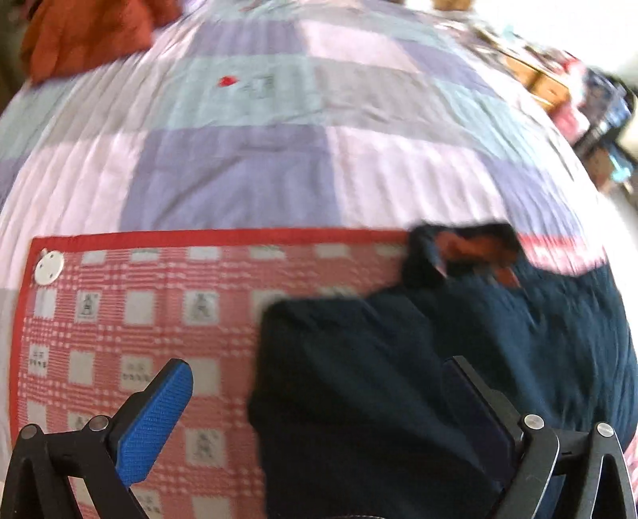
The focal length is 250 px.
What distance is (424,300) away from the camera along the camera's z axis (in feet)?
0.760

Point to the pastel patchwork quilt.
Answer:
(239, 159)

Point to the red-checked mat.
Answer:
[139,319]
